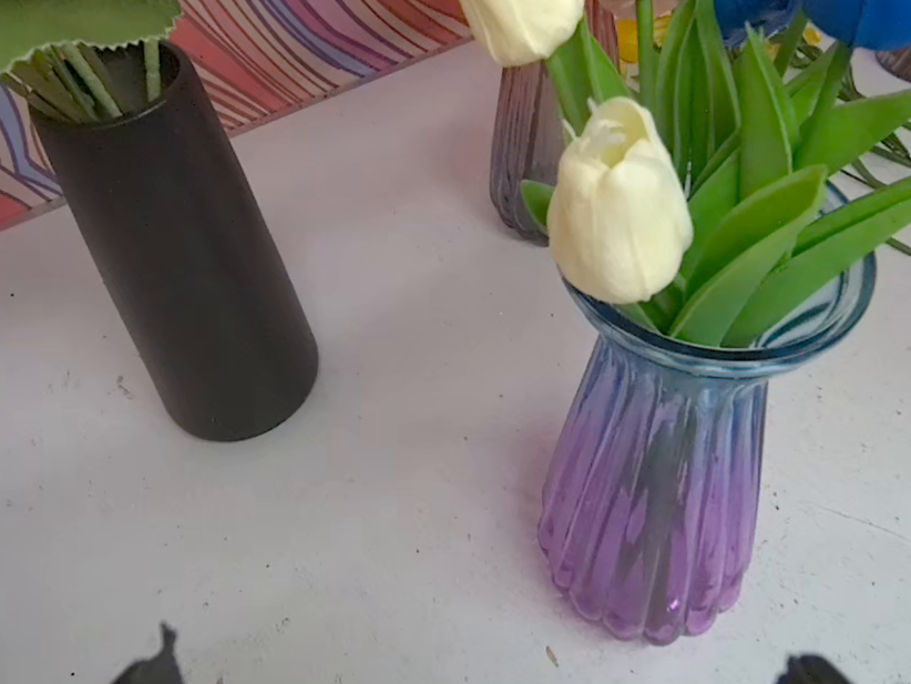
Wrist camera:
Input: From the camera's view, does putting your hand on the right side of the purple vase at (656,468) and pushing move the purple vase at (656,468) toward the black vase at (153,181)?
Output: yes
Input: What sign is the purple vase at (656,468)'s horizontal offset from centre if leftward counts as positive, positive or negative?
Output: negative
Input: If the robot collected items in top-down order as shown in the photo, which of the black vase at (153,181) or the purple vase at (656,468) would be collected earlier?
Output: the black vase
